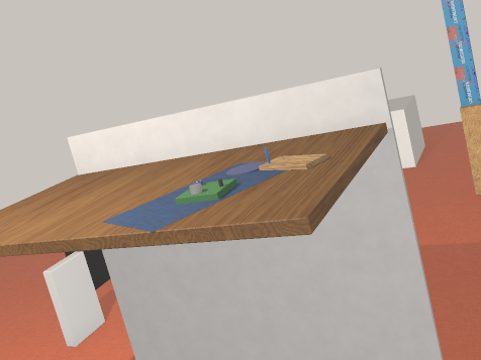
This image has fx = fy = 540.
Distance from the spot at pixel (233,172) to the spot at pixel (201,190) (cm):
17.0 centimetres
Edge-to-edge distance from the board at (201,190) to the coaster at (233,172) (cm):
7.9 centimetres
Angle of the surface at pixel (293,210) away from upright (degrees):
90 deg
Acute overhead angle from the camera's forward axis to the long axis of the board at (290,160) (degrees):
42 deg
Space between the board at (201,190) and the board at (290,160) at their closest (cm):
9.7 centimetres
